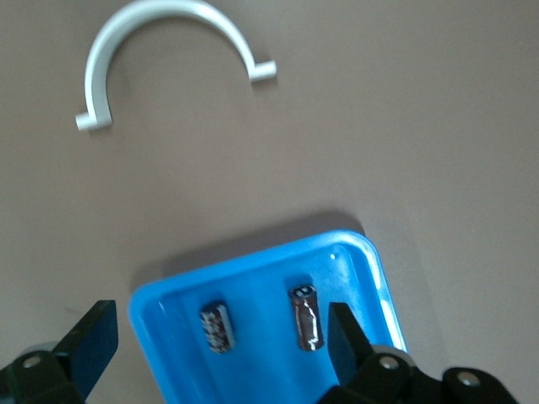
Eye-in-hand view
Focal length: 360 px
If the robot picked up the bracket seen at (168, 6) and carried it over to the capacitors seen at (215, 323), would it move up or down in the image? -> down
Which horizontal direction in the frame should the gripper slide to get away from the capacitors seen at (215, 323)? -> right
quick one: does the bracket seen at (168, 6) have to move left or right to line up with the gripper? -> right
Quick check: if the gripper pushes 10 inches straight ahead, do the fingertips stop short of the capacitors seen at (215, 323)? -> nope
